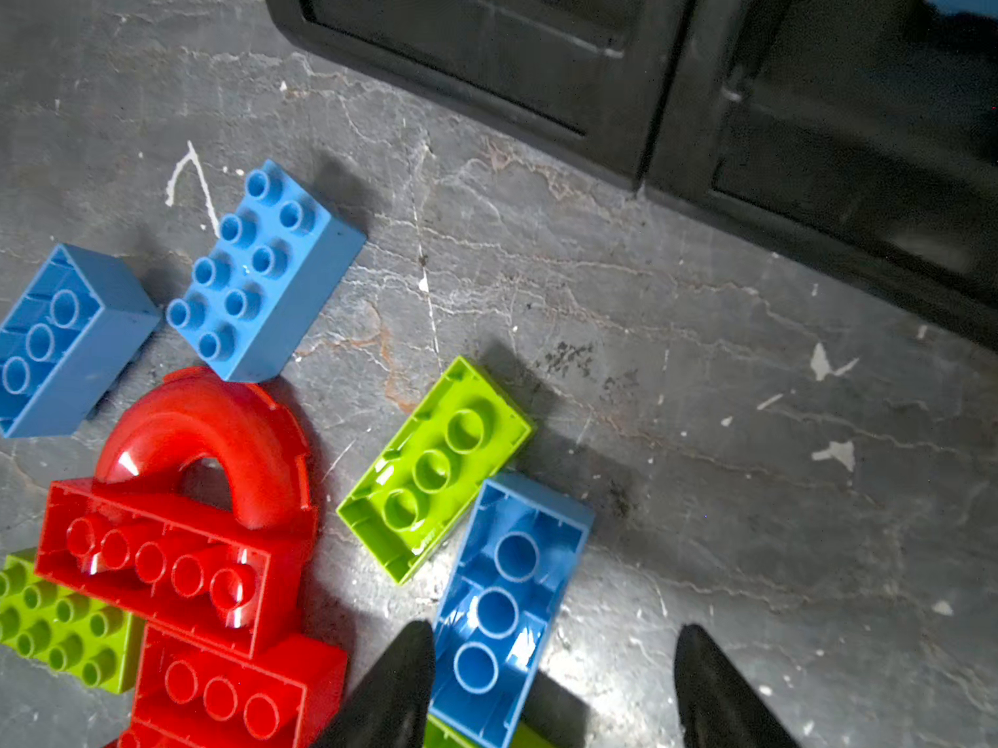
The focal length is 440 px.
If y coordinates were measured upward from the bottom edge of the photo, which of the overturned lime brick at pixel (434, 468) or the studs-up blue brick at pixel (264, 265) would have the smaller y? the overturned lime brick
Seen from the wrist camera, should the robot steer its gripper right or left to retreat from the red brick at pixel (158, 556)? right
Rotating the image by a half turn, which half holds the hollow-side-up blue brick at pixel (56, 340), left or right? right
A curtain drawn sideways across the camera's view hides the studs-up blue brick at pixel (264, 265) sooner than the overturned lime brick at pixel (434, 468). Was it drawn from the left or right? left
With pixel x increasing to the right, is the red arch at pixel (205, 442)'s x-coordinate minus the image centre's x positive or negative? negative
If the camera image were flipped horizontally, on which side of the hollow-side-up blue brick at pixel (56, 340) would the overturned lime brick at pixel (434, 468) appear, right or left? left
